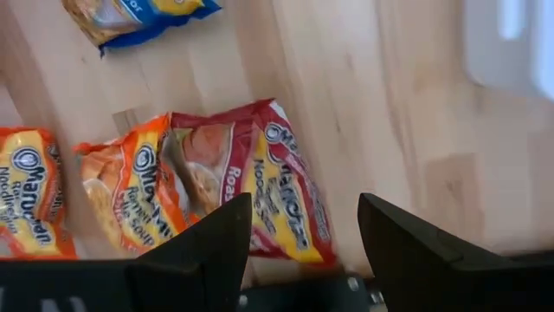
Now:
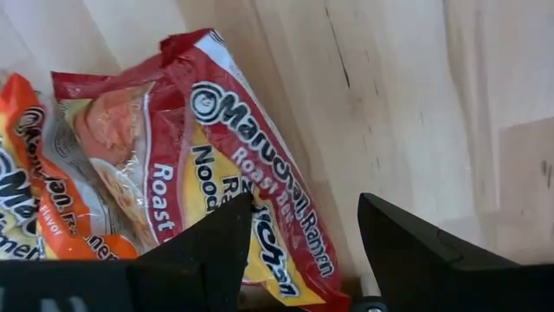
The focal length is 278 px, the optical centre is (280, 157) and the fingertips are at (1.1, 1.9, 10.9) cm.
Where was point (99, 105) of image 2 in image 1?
[200, 132]
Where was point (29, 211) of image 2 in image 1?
[151, 189]
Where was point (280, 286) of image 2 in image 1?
[297, 242]
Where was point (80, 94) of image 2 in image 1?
[187, 124]
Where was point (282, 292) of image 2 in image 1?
[298, 247]
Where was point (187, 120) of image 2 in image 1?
[252, 143]
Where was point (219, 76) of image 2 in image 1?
[279, 120]
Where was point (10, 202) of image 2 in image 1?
[145, 182]
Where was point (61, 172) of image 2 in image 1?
[168, 168]
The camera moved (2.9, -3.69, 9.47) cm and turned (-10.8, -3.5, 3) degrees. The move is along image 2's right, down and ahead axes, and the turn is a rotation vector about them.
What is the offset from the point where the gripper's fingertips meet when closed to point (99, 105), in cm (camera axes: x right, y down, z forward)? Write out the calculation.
Match in image 1: (200, 132)
Lens distortion: small
With the camera's turn undone = (200, 132) rotated by (10.8, 3.5, -3) degrees = (213, 82)
Disparity in x = 213 − 99 = 114 px
Pixels from centre = 213 − 280 = -67 px
Depth = (focal length × move right − pixels from centre × move ahead) / disparity = (278 × 2.9 − (-67) × 9.47) / 114 = (806.2 − (-634.49)) / 114 = 1440.69 / 114 = 12.6 cm
Right of the camera = (x − centre x) × depth / focal length = (99 − 280) × 12.6 / 278 = -8.2 cm
Down from the camera = (y − centre y) × depth / focal length = (105 − 157) × 12.6 / 278 = -2.4 cm
From the fingertips = (right, down, depth) − fingertips = (-8.2, -2.4, 12.6) − (1.1, 1.9, 10.9) = (-9.3, -4.3, 1.7) cm
Is that point where the fingertips would close? no
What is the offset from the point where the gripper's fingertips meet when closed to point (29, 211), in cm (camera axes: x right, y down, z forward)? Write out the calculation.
Match in image 1: (151, 189)
Lens distortion: small
With the camera's turn undone = (151, 189) rotated by (10.8, 3.5, -3) degrees = (172, 142)
Disparity in x = 172 − 29 = 143 px
Pixels from centre = 172 − 280 = -108 px
Depth = (focal length × move right − pixels from centre × move ahead) / disparity = (278 × 2.9 − (-108) × 9.47) / 143 = (806.2 − (-1022.76)) / 143 = 1828.96 / 143 = 12.8 cm
Right of the camera = (x − centre x) × depth / focal length = (29 − 280) × 12.8 / 278 = -11.6 cm
Down from the camera = (y − centre y) × depth / focal length = (211 − 157) × 12.8 / 278 = 2.5 cm
From the fingertips = (right, down, depth) − fingertips = (-11.6, 2.5, 12.8) − (1.1, 1.9, 10.9) = (-12.7, 0.6, 1.9) cm
Is that point where the fingertips would close? no
